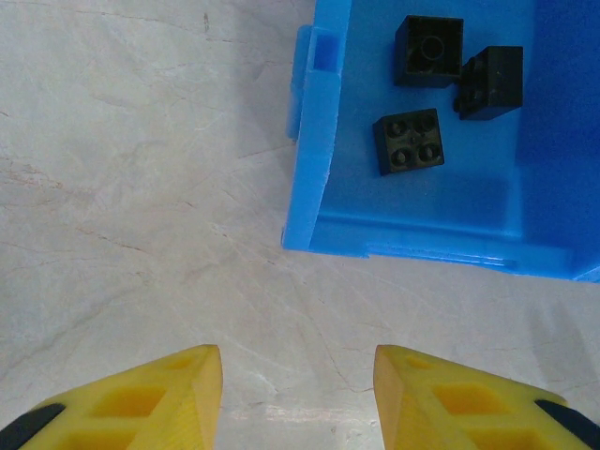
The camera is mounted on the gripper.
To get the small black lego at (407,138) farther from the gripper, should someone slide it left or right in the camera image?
right
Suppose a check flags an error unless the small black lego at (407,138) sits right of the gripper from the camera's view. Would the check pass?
yes
